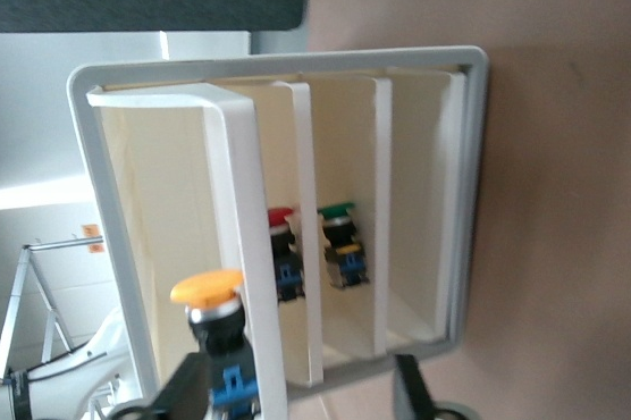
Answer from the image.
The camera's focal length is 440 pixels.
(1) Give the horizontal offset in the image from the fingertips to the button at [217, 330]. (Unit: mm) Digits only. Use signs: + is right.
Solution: -55
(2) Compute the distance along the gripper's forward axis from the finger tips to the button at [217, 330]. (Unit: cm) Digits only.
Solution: 9.4
